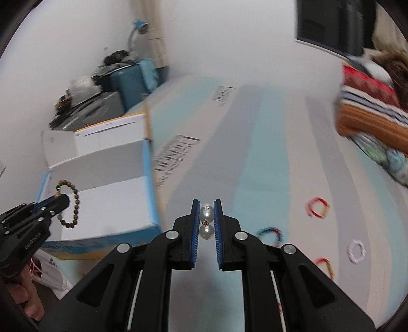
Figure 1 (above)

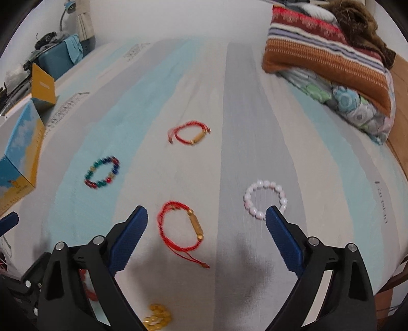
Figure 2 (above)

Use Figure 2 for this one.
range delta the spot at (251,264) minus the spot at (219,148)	-10.8 centimetres.
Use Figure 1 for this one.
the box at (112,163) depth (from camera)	36.8 centimetres.
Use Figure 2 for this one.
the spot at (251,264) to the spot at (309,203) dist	15.0 centimetres.
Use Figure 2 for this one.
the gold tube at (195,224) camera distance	19.2 centimetres.
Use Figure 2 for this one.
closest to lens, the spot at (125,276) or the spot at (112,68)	The spot at (125,276).
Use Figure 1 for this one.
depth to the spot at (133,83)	84.4 centimetres.
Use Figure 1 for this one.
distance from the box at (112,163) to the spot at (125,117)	25.5 centimetres.
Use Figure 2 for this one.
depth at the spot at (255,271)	16.7 centimetres.
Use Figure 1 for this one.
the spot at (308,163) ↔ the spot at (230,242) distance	53.1 centimetres.
